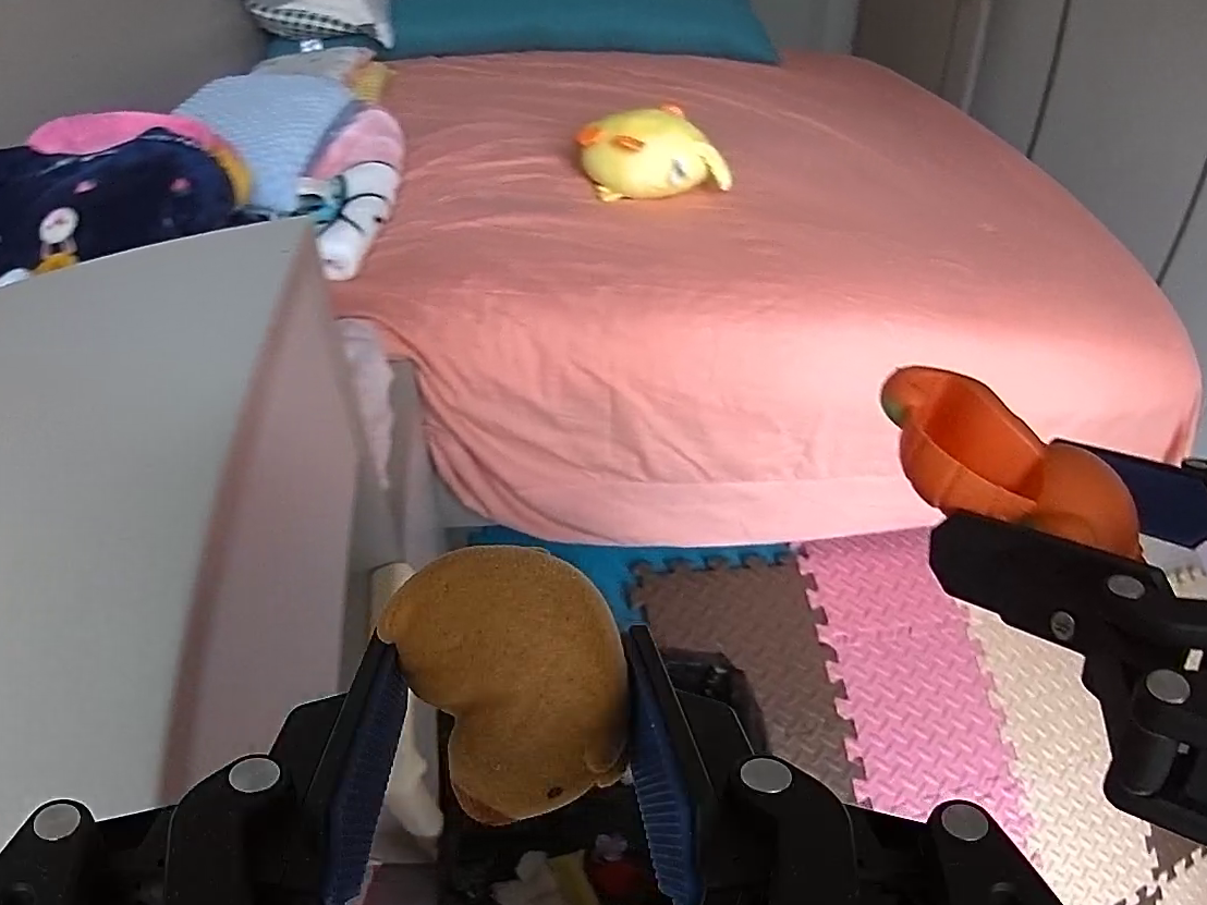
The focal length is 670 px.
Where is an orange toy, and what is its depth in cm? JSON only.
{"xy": [1002, 457], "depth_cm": 11.7}
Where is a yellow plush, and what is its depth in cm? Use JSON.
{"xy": [654, 153], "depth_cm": 83.9}
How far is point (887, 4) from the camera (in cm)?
204.5
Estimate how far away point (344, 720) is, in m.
0.088
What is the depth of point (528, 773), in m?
0.099
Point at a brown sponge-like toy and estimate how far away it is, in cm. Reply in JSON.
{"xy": [512, 675], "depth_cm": 9.9}
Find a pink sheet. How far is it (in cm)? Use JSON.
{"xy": [730, 294], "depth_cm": 75.1}
